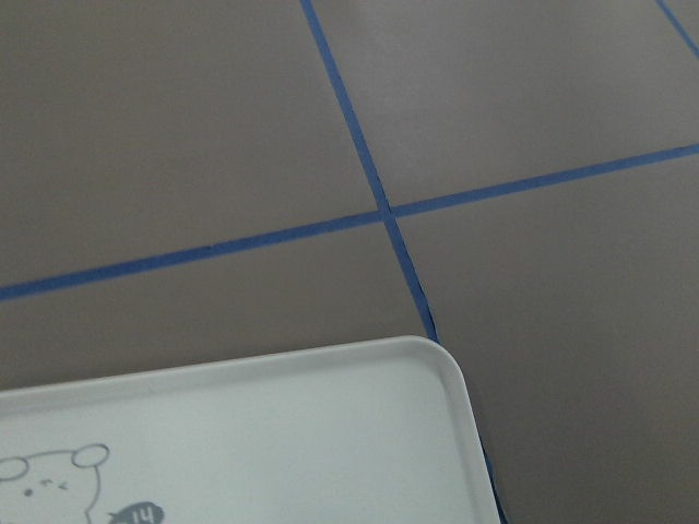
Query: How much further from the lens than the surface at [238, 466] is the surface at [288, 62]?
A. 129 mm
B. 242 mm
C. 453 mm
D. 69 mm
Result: A. 129 mm
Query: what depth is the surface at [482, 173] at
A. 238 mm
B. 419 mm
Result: B. 419 mm
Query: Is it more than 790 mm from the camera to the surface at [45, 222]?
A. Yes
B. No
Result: B. No
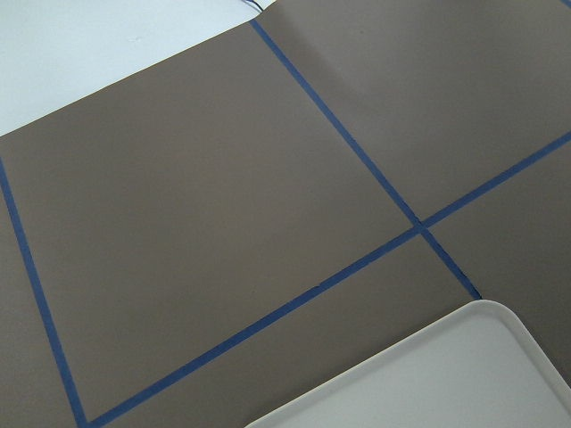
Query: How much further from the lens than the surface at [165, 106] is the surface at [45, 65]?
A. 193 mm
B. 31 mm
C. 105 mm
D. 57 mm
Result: A. 193 mm
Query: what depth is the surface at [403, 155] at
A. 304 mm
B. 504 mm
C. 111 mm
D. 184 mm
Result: B. 504 mm
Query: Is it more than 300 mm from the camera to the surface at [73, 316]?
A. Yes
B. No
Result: A. Yes
